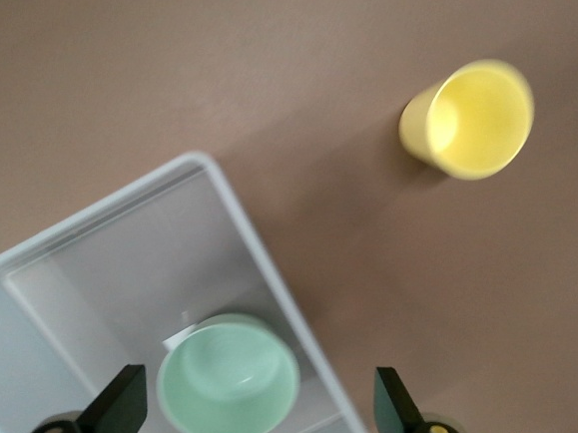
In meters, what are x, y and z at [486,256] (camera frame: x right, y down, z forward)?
(0.196, 0.040, 0.383)

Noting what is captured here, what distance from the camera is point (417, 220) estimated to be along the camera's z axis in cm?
36.8

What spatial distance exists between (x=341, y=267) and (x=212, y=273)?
4.84 inches

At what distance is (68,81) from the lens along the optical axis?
316 mm

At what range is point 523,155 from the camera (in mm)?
365

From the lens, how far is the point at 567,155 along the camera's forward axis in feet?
1.210

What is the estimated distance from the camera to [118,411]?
12.3 centimetres

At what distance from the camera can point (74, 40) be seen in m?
0.311

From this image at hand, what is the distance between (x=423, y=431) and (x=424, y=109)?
22.9 centimetres

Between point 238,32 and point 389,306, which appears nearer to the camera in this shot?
point 238,32

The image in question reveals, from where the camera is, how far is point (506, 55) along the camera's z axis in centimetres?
34.5

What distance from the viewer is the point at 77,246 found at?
1.123 ft

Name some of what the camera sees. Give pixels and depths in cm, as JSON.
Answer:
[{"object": "bowl", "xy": [229, 378], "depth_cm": 38.5}]

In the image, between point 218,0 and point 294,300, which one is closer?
point 218,0

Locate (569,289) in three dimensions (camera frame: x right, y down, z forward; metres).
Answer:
(0.291, 0.076, 0.398)

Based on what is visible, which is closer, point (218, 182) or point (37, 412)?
point (218, 182)

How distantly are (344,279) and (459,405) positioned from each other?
7.95 inches

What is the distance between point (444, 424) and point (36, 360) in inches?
15.39
